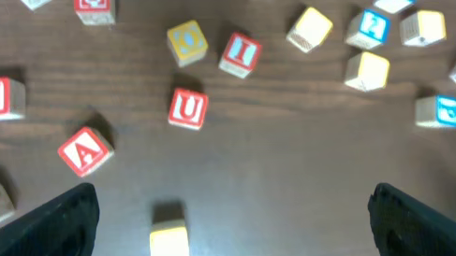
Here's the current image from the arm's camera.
Query: Please give distance of the yellow-faced cube near [188, 46] from the yellow block near [314, 24].
Result: 12.9 cm
Query: Could a parallel gripper set to 7 cm close around the yellow block near [314, 24]? True or false?
Result: true
Query: how far away is the yellow block near [314, 24] from the camera in this shot
Result: 30.9 cm
